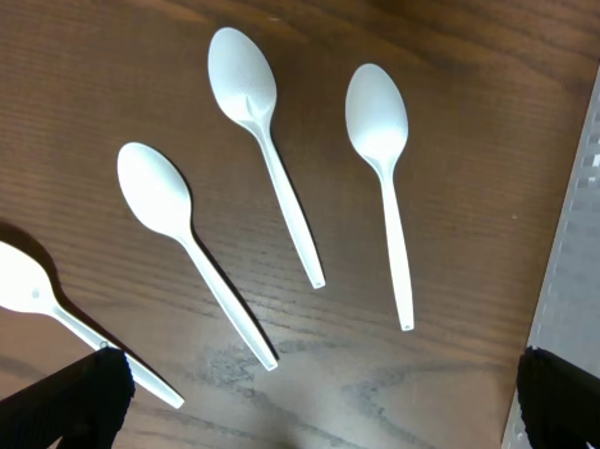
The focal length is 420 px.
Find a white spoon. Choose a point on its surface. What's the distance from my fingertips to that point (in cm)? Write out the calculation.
Where the fingertips would meet: pixel (314, 371), depth ≈ 9.5 cm
White spoon: pixel (374, 104), depth ≈ 25.2 cm
Ahead = object depth - fingertip depth = 25.2 - 9.5 = 15.7 cm
Right of the fingertips ≈ 3.5 cm
Down from the fingertips ≈ -10.7 cm
Total distance = √(ahead² + right² + down²) = √(15.7² + 3.5² + (-10.7)²) = 19.3 cm
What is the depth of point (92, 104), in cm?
25.4
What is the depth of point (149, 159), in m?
0.257
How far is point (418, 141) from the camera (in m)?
0.260
